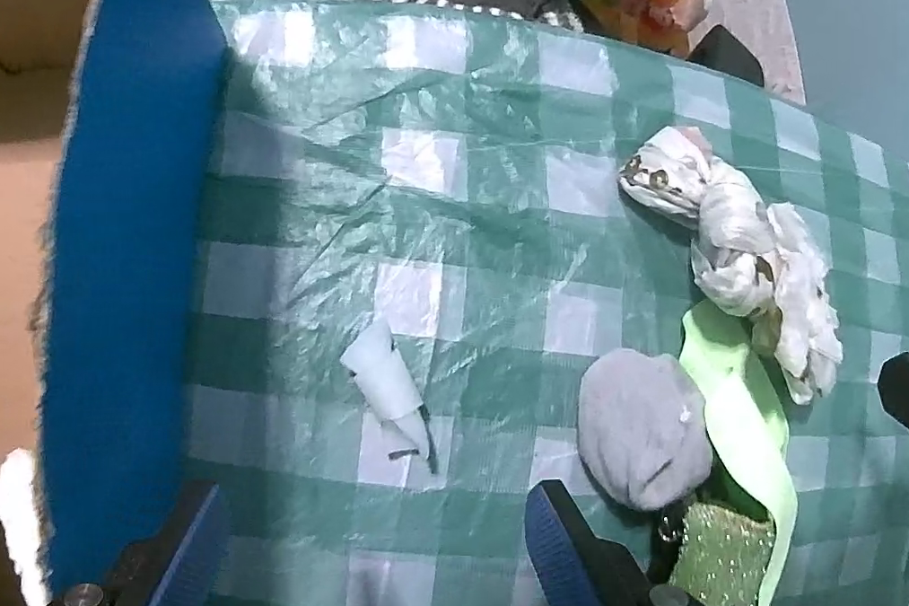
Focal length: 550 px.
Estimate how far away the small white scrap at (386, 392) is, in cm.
22.1
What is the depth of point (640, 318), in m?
0.218
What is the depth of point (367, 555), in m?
0.214
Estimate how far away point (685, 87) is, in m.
0.221
